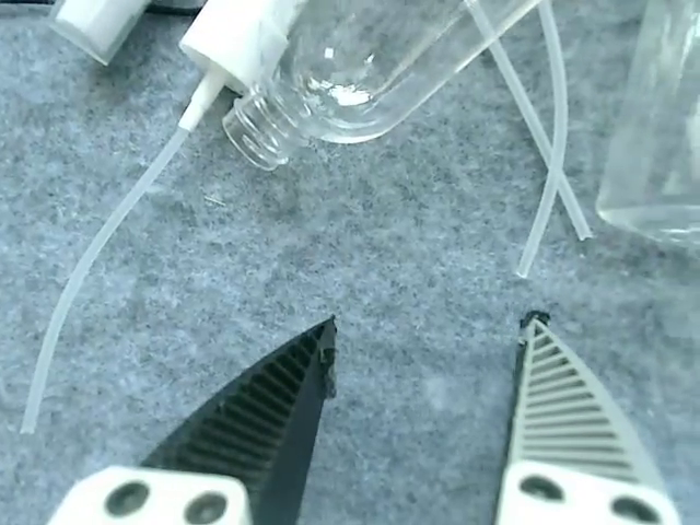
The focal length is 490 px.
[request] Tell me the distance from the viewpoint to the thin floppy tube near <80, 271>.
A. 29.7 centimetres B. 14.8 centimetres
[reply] B
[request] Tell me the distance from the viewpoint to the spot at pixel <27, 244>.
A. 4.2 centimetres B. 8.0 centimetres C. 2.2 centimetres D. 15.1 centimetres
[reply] D
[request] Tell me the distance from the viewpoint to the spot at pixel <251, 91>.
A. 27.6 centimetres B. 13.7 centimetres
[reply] B
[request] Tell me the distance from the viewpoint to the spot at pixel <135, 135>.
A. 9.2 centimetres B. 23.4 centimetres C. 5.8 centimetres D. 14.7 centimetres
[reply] D
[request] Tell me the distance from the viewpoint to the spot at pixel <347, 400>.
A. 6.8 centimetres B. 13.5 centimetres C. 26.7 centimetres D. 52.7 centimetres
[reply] B
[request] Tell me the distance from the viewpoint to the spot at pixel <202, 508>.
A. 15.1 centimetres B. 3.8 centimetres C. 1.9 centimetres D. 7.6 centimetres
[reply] D
